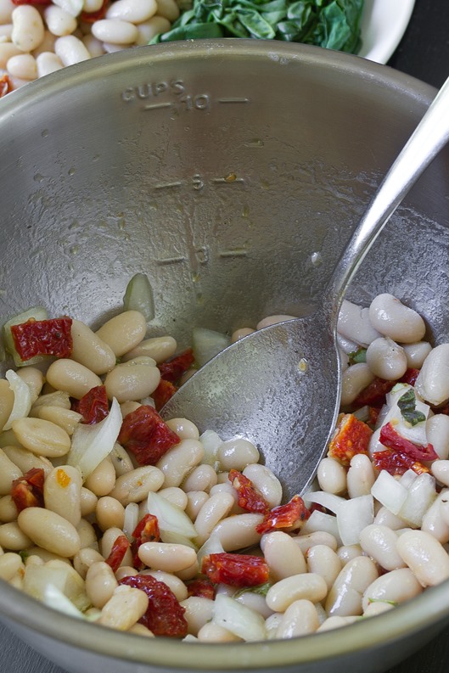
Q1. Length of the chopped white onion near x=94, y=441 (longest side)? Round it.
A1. roughly 2 cm

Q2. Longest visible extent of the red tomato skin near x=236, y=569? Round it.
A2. roughly 2 cm

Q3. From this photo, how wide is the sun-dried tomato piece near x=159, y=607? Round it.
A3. roughly 1 cm

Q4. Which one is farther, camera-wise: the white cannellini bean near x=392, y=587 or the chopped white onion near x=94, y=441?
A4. the chopped white onion

